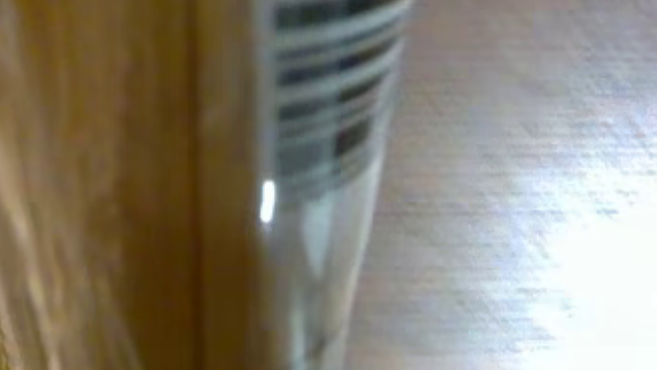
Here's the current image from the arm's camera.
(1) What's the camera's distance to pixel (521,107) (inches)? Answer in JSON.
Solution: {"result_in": 4.2}
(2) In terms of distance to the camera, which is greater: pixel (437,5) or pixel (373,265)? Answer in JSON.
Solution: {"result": "pixel (373,265)"}
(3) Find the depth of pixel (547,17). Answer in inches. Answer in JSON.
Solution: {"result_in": 4.0}
